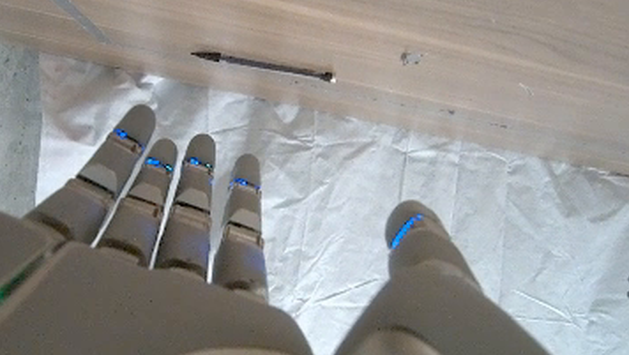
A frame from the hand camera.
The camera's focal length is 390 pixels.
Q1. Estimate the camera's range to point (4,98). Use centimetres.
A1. It's about 62.8 cm away.

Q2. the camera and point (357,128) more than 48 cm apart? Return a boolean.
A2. true

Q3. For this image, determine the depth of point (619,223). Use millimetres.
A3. I'd estimate 960 mm.

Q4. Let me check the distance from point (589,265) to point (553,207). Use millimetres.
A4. Best guess: 140 mm.

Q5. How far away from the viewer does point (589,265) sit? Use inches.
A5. Depth: 37.2 in.

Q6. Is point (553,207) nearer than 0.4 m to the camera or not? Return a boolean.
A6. false

